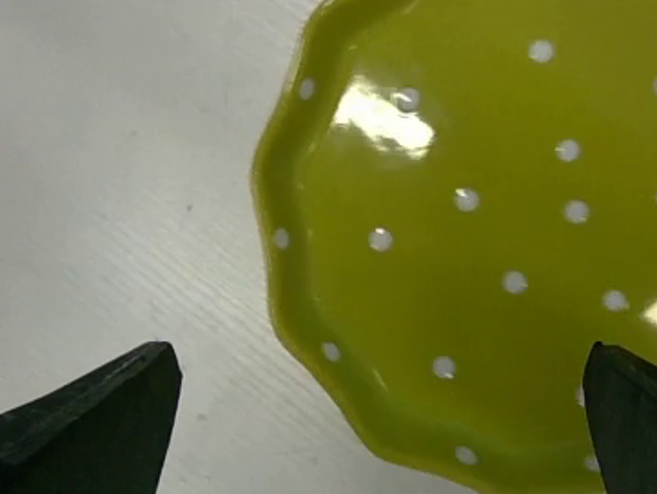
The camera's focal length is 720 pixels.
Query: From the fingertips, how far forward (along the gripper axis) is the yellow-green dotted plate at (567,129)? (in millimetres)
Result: 111 millimetres more.
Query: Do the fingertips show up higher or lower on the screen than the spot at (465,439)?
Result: The fingertips are higher in the photo.
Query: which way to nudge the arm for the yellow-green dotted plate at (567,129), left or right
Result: That's right.
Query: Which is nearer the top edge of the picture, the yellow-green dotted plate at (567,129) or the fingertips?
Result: The yellow-green dotted plate at (567,129) is nearer the top of the picture than the fingertips.
